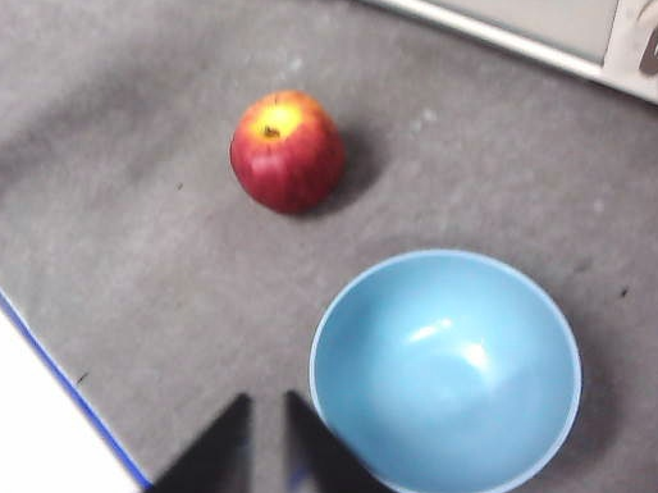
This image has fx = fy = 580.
Prompt: To drag the bowl at (444, 363) toward the middle of the image, which side of it do you hold, left or right?
Response: left

Prompt: If a hand at the photo's centre retreats from the bowl at (444, 363), does it go right or left?
Response: left

